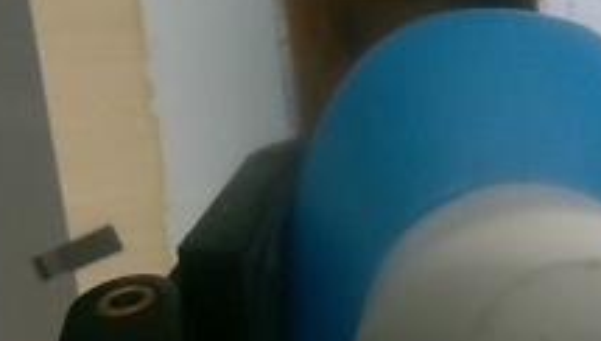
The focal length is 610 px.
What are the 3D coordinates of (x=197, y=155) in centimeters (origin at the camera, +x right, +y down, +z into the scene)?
(-6.9, -1.1, 44.4)

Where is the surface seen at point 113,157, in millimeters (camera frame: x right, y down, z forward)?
(-131, -10, 470)

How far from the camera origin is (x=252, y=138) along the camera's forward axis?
43.2 cm

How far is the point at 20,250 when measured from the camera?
125.0 centimetres

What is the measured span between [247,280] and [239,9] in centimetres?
36.7

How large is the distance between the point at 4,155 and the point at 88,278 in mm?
829

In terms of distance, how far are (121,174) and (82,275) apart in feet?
0.28

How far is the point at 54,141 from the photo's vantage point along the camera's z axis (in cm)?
48.1

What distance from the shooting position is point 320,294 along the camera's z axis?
0.273ft

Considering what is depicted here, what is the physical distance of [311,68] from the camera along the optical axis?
0.28 m

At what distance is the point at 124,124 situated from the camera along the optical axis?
0.46 meters

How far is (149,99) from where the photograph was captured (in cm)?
45.3

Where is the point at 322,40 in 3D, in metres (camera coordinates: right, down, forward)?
(0.012, -0.065, 0.303)

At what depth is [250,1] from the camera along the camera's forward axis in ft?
1.37

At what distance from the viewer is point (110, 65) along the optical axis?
0.46 m

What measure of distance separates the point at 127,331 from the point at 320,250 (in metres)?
0.03

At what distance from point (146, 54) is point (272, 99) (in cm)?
9.3
